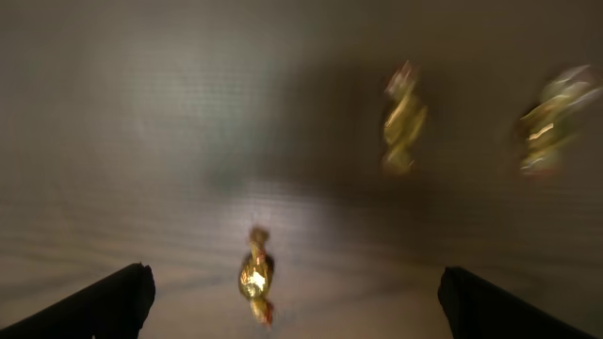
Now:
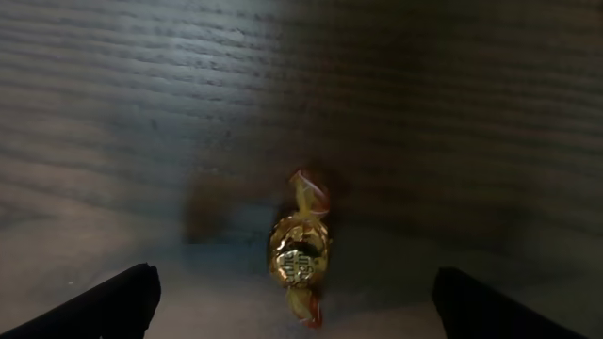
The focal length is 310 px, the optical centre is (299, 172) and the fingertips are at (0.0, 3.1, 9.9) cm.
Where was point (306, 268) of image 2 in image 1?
[258, 289]
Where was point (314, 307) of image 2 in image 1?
[267, 312]
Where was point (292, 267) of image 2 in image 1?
[251, 290]
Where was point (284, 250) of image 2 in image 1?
[246, 280]
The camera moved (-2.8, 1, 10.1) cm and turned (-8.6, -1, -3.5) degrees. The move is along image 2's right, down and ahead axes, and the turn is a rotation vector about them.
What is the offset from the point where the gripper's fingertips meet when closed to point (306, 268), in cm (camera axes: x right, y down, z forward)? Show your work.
In image 1: (258, 289)
Lens distortion: small
Without the rotation = (258, 289) rotated by (8.6, 1, 3.5) degrees = (260, 236)
Shift in x = 260 - 306 = -46 px
Pixels from centre = 260 - 299 = -39 px
Depth = (focal length × move right - pixels from centre × move ahead) / shift = (310 × (-2.8) - (-39) × 10.1) / (-46) = (-868 - (-393.9)) / (-46) = -474.1 / (-46) = 10.3 cm
Right of the camera = (x - centre x) × depth / focal length = (306 - 299) × 10.3 / 310 = 0.2 cm
Down from the camera = (y - centre y) × depth / focal length = (268 - 172) × 10.3 / 310 = 3.2 cm
From the fingertips = (right, down, depth) - fingertips = (0.2, 3.2, 10.3) - (0.0, 3.1, 9.9) = (0.2, 0.1, 0.4) cm
Would closing now pinch that exact spot? yes
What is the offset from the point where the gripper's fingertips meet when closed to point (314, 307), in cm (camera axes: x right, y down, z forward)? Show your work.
In image 1: (267, 312)
Lens distortion: small
Without the rotation = (267, 312) rotated by (8.6, 1, 3.5) degrees = (267, 257)
Shift in y = 257 - 307 = -50 px
Pixels from centre = 257 - 172 = 85 px
Depth = (focal length × move down - pixels from centre × move ahead) / shift = (310 × 1 - 85 × 10.1) / (-50) = (310 - 858.5) / (-50) = -548.5 / (-50) = 11.0 cm
Right of the camera = (x - centre x) × depth / focal length = (314 - 299) × 11.0 / 310 = 0.5 cm
Down from the camera = (y - centre y) × depth / focal length = (307 - 172) × 11.0 / 310 = 4.8 cm
From the fingertips = (right, down, depth) - fingertips = (0.5, 4.8, 11.0) - (0.0, 3.1, 9.9) = (0.5, 1.7, 1.1) cm
Would closing now pinch that exact spot? no
